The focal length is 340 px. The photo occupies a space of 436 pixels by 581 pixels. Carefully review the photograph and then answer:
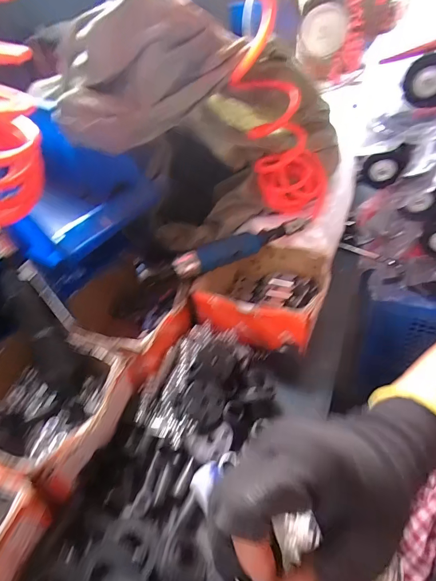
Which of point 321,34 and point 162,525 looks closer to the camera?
point 162,525

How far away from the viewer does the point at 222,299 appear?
425mm

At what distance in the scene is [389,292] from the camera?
2.047 ft

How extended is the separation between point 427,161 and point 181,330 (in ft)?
1.403

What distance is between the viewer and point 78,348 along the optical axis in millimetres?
385

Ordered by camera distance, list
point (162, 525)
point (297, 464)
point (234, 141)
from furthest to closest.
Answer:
1. point (234, 141)
2. point (162, 525)
3. point (297, 464)

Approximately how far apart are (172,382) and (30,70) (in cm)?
85.0

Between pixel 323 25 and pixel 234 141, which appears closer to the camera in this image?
pixel 234 141

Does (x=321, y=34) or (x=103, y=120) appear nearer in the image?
(x=103, y=120)

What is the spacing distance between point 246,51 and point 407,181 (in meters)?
0.304

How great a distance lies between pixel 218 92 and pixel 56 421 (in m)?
0.506

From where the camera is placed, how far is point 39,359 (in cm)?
36.1

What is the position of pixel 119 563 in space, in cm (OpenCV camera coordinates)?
(-7.4, 20.6, 25.8)

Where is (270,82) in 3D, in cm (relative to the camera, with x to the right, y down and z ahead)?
(7.3, -28.7, 47.3)

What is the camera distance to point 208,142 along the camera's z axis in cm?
52.7

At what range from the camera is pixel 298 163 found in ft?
1.854

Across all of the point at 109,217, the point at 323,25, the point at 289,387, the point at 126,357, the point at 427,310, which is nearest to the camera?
the point at 126,357

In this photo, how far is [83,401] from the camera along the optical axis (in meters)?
0.388

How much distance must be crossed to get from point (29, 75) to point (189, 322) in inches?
29.42

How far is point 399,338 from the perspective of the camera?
2.389 feet

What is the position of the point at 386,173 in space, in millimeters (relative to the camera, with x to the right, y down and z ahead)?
(275, -191, 558)

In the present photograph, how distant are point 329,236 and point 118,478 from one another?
0.440 metres

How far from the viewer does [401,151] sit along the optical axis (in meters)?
0.530
